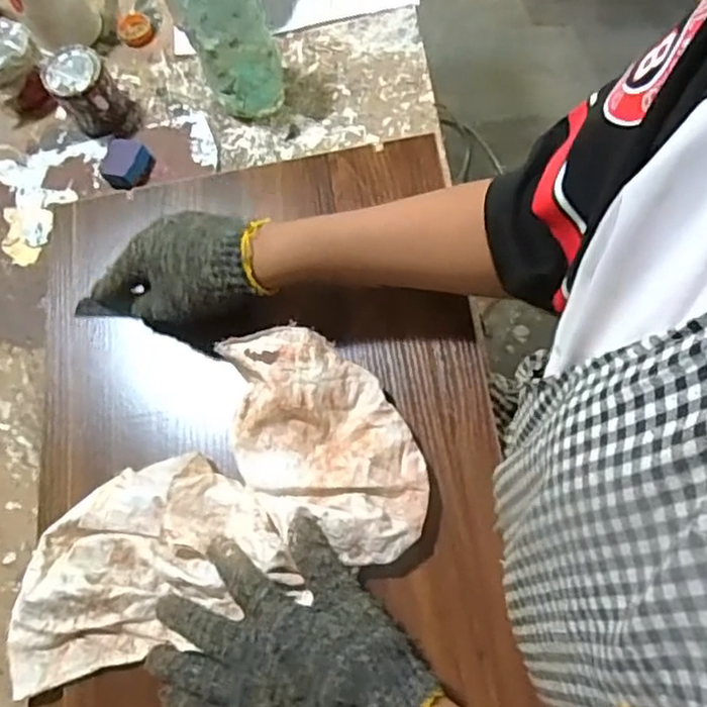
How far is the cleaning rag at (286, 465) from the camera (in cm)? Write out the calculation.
Endpoints: (7, 644), (424, 456)
Actual size: about 31.6 cm
Apparent size = sqrt((424 - 7)^2 + (644 - 456)^2) = 457 px
Focal length: about 660 px
Distance from the camera = focal length * actual size / apparent size = 660 * 31.6 / 457 = 45.6 cm
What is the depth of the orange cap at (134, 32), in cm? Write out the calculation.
Endpoints: (117, 31), (155, 31)
Actual size: about 4.6 cm
Apparent size = 155 - 117 = 38 px
Distance from the camera = focal length * actual size / apparent size = 660 * 4.6 / 38 = 79.9 cm
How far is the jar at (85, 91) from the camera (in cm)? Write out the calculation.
Endpoints: (61, 49), (127, 136)
Actual size: about 12.2 cm
Apparent size = sqrt((127 - 61)^2 + (136 - 49)^2) = 109 px
Distance from the camera = focal length * actual size / apparent size = 660 * 12.2 / 109 = 73.9 cm
